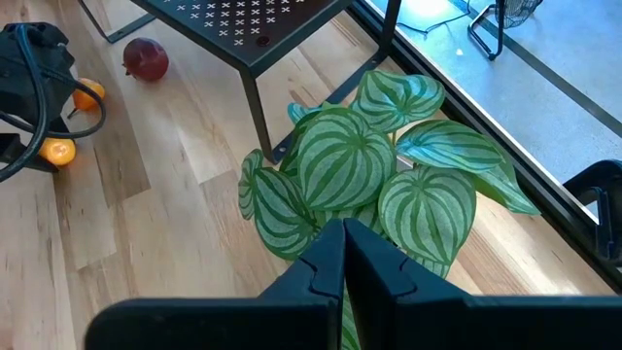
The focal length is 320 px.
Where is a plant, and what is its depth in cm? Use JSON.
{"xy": [337, 180], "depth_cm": 18.0}
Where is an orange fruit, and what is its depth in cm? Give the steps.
Position in the image: (56, 151)
Edges: (56, 164), (58, 139)
Size in the image = sqrt((58 - 56)**2 + (164 - 139)**2) = 25 px
Real size ~ 2.6 cm
Depth = focal length * real size / size in the image = 320 * 2.6 / 25 = 33.3 cm
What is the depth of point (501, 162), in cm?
17.3
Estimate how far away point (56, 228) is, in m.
0.298
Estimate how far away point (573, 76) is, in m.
1.549
